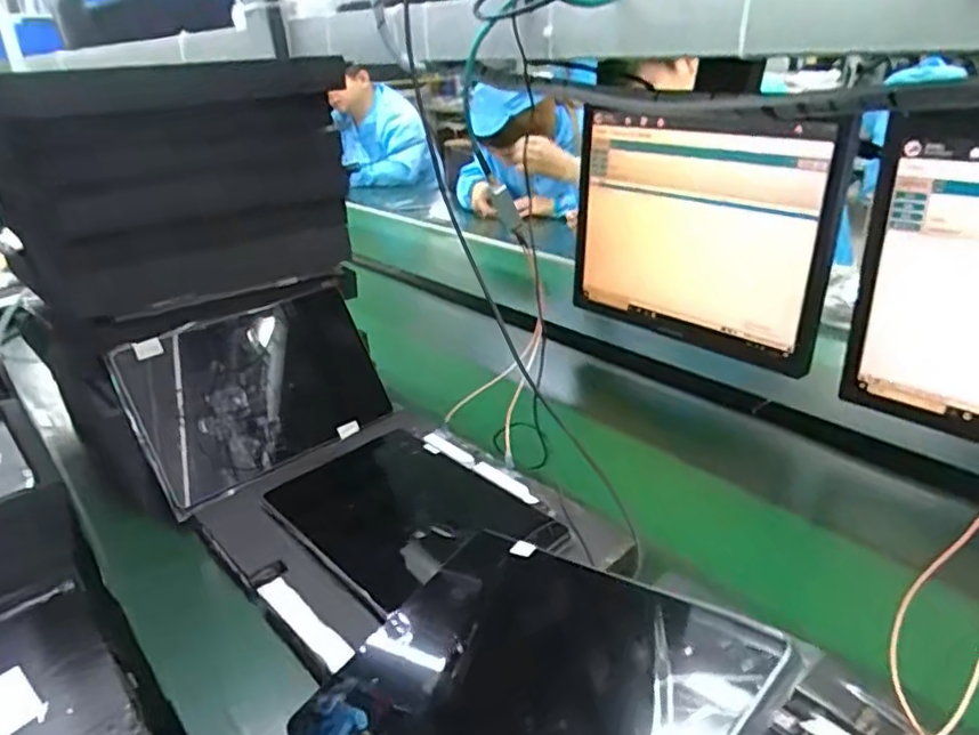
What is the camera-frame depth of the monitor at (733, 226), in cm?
90.5
